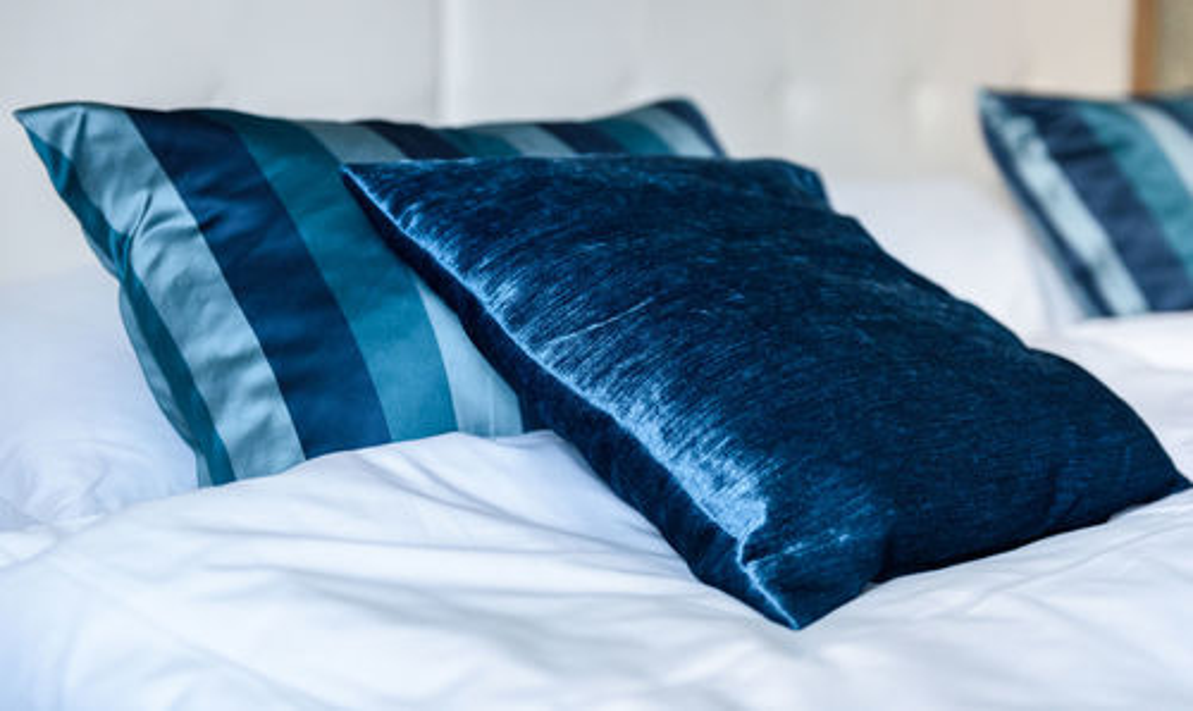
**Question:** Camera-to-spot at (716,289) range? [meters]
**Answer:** about 1.30 meters

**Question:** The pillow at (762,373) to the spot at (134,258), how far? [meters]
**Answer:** about 0.44 meters

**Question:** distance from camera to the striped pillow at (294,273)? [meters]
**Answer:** about 1.37 meters

